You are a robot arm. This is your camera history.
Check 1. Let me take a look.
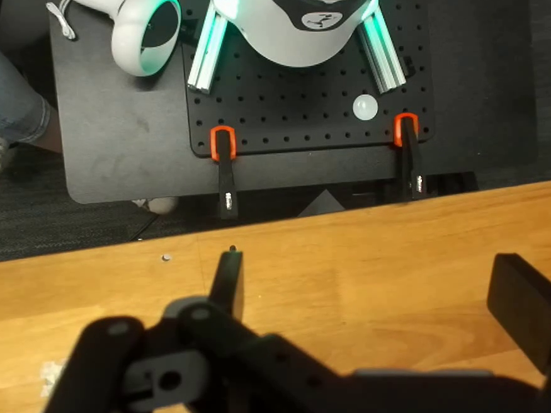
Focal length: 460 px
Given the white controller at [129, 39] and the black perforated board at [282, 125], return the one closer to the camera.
The white controller.
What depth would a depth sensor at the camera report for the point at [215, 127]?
About 0.560 m.
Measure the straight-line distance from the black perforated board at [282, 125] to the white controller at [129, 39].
About 0.199 m.
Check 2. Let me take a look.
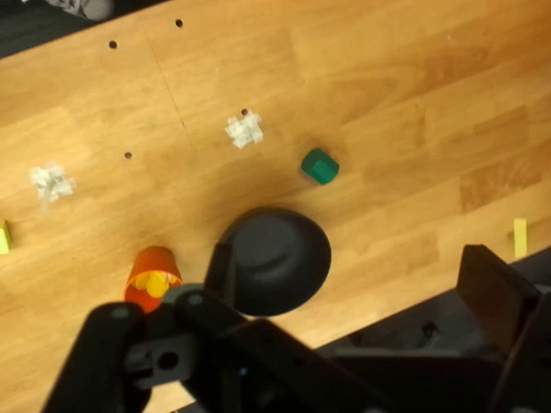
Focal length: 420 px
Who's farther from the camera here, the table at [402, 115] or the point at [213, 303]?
The table at [402, 115].
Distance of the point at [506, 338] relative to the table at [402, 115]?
About 0.522 m.
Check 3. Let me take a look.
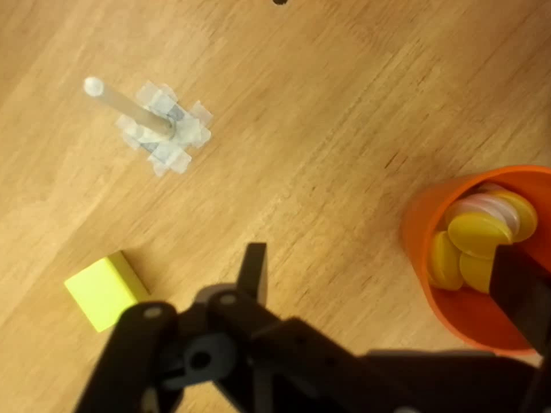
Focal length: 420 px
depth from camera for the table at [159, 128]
About 0.228 m.
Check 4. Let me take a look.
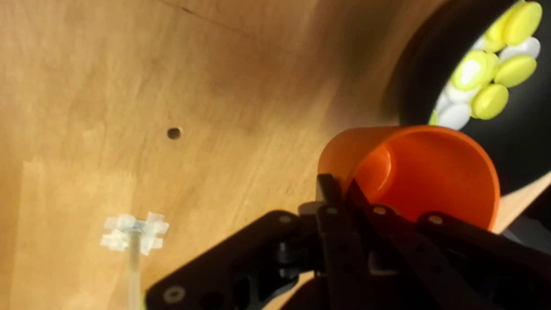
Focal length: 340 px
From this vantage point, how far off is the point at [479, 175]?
About 0.170 m.
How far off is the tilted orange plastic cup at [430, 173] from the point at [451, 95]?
About 0.112 m.
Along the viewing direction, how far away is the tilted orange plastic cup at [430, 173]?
About 0.197 m.
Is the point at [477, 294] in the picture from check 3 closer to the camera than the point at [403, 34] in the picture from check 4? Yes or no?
Yes.
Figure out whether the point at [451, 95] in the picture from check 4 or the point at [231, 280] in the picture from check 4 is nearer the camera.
The point at [231, 280] in the picture from check 4.
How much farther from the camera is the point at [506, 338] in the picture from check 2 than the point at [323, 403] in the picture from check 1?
0.054 m.
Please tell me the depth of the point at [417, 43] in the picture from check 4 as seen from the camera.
About 0.239 m.
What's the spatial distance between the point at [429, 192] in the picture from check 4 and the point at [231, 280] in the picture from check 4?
About 0.150 m.
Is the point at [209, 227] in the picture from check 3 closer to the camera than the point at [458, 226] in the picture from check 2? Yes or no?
Yes.
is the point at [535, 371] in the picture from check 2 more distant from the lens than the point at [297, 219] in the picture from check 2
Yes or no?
No.
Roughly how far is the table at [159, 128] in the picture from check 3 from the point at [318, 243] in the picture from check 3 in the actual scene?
About 0.110 m.
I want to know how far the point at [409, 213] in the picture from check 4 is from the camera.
About 0.206 m.
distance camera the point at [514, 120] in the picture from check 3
About 0.232 m.
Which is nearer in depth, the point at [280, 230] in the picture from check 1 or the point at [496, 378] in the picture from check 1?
The point at [496, 378] in the picture from check 1.
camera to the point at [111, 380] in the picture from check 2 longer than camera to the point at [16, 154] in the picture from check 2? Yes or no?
No.
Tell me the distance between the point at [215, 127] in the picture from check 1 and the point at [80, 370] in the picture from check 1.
About 0.485 m.
